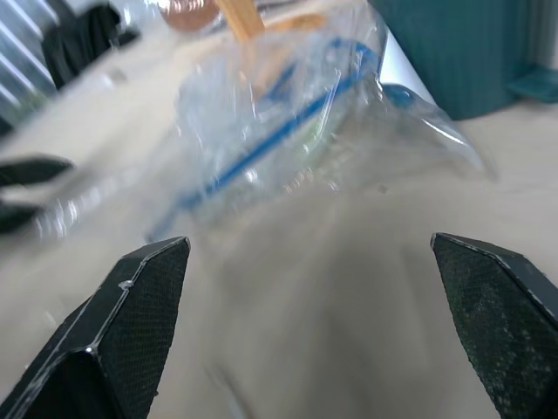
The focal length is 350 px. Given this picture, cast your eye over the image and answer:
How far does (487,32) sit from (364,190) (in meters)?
0.077

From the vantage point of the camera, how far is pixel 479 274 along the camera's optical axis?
77mm

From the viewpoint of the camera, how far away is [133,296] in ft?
0.218

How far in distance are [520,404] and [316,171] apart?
0.384 ft

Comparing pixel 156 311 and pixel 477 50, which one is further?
pixel 477 50

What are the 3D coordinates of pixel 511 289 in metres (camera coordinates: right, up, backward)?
(0.046, -0.016, -0.067)

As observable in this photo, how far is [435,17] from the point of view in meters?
0.136

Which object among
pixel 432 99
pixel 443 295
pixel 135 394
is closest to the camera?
pixel 135 394

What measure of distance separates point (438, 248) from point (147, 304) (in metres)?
0.076

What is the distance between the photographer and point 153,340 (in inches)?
2.89

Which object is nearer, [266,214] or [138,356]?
[138,356]

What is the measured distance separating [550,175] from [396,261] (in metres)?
0.062

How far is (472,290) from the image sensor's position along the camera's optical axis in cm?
8.0

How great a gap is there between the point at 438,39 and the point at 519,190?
69 millimetres

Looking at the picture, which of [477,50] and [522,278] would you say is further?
[477,50]

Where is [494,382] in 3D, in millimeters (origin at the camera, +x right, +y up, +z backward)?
(46, -37, -72)

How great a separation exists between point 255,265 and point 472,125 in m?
0.111

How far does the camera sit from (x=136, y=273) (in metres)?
0.071

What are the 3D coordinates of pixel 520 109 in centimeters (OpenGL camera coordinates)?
(10.2, 4.2, -14.2)

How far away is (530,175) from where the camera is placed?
122mm

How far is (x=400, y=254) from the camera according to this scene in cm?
12.1

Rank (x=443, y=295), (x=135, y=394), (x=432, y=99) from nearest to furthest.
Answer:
(x=135, y=394), (x=443, y=295), (x=432, y=99)

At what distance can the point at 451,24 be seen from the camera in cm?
13.5
